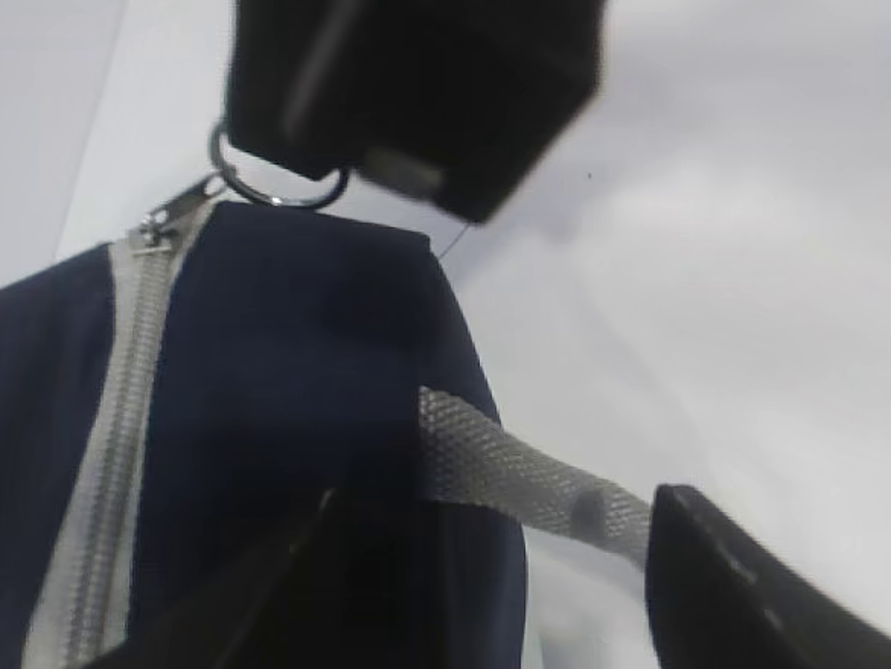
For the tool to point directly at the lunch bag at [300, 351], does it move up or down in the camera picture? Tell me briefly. Should be up.
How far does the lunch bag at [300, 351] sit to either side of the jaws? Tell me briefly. For the lunch bag at [300, 351]: 3.6 cm to the left.
